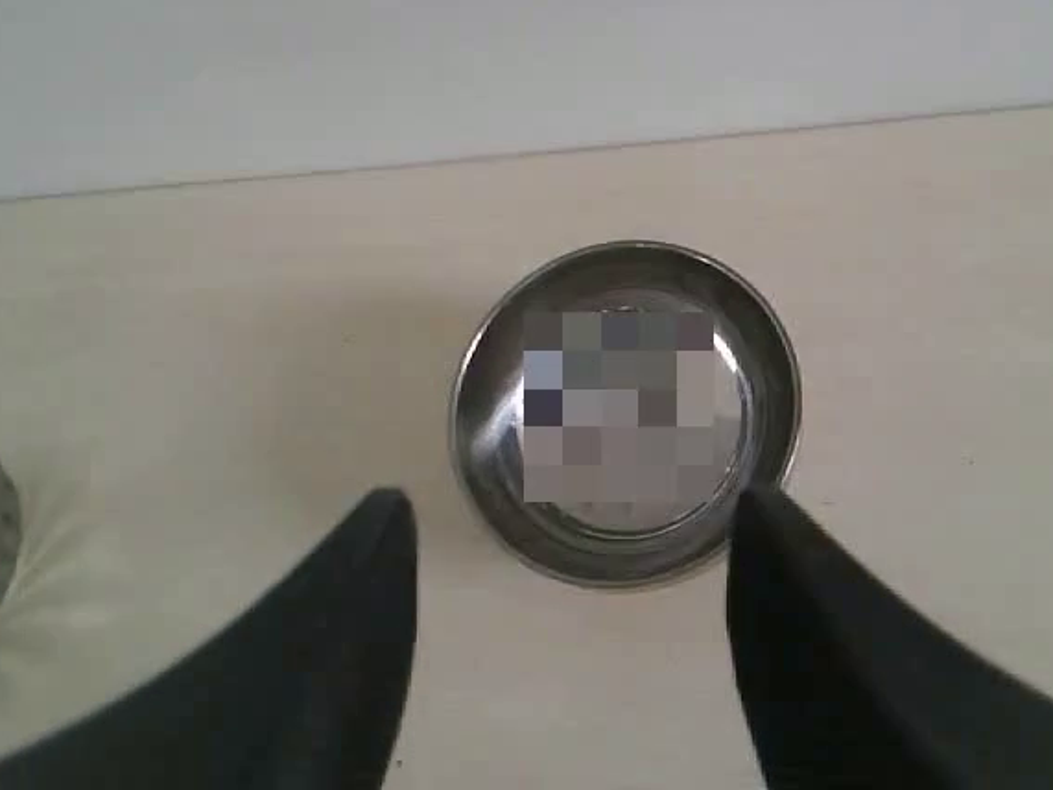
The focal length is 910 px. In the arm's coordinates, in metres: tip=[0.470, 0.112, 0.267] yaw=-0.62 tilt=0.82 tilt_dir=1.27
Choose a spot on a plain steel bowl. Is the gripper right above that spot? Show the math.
Plain steel bowl: at (626, 414)
Where the gripper would land: (775, 658)
Error right in the picture: about -0.058 m
Error up in the picture: about 0.101 m
Picture right, in the arm's axes = (cos(yaw), sin(yaw)) = (cos(-0.62), sin(-0.62)) = (0.814, -0.581)
Picture up, in the arm's axes = (-sin(yaw), cos(yaw)) = (0.581, 0.814)
Move = error right * picture right + error up * picture up = -0.058 * (0.814, -0.581) + 0.101 * (0.581, 0.814) = (0.011, 0.116) m
New position = tip + move = (0.470, 0.112) + (0.011, 0.116) = (0.481, 0.228) m
Distance to move = sqrt(0.011^2 + 0.116^2) = 0.117 m
Lined up (within 0.02 m)? 0.117 >= 0.02, so no
